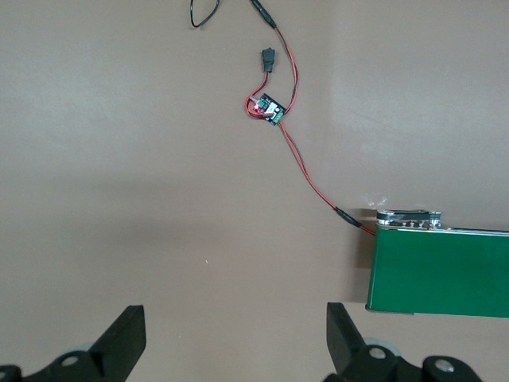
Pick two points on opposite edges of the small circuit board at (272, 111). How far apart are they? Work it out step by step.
Real size ≈ 4.9 cm
Edge pixels: (258, 101), (280, 117)
Size in the image = √((280 - 258)² + (117 - 101)²) = 27 px
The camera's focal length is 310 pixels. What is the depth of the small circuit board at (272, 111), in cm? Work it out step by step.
Distance = focal length · real size / size in the image = 310 · 4.9 / 27 = 56.3 cm
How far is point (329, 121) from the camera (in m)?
0.553
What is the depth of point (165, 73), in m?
0.540
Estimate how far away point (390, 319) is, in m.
0.614
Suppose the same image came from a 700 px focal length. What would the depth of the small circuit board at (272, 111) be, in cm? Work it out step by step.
Distance = focal length · real size / size in the image = 700 · 4.9 / 27 = 127.0 cm
